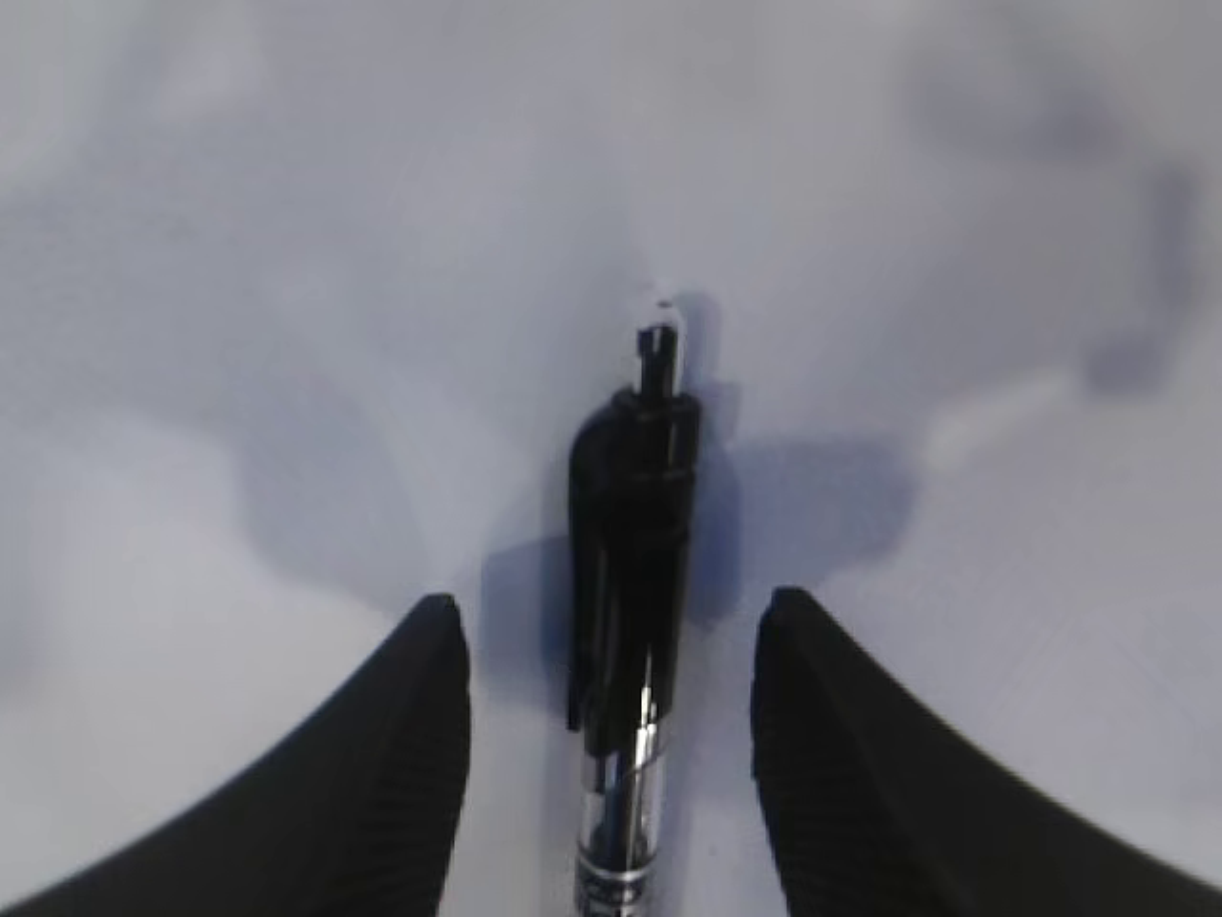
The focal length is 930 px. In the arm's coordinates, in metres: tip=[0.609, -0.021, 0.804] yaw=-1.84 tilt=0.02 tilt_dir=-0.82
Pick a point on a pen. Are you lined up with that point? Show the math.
Pen: at (631, 575)
Going straight down, the gripper lands at: (606, 619)
Offset right in the image ≈ 0.003 m
Offset up in the image ≈ 0.006 m
Image right, in the arm's axes = (cos(yaw), sin(yaw)) = (cos(-1.84), sin(-1.84)) = (-0.266, -0.964)
Image up, in the arm's axes = (-sin(yaw), cos(yaw)) = (0.964, -0.266)
Move = offset right × image right + offset up × image up = 0.003 × (-0.266, -0.964) + 0.006 × (0.964, -0.266) = (0.005, -0.004) m
Goal = tip + move = (0.609, -0.021) + (0.005, -0.004) = (0.614, -0.025) m
Length of the move = √(0.005² + (-0.004)²) = 0.006 m
Lined up (within 0.02 m)? 0.006 < 0.02, so yes
